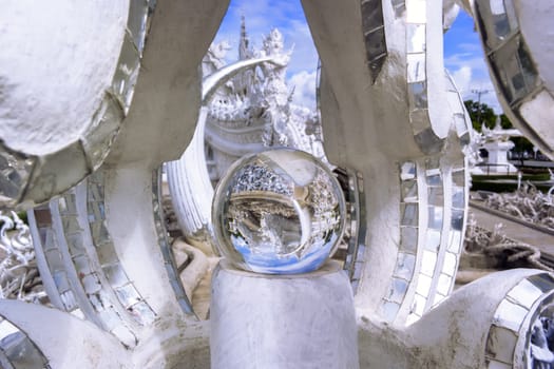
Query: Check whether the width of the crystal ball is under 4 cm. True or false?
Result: False.
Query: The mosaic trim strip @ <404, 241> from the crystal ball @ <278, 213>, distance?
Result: About 13.6 cm, straight-line.
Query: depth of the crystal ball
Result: 49.2 cm, roughly.
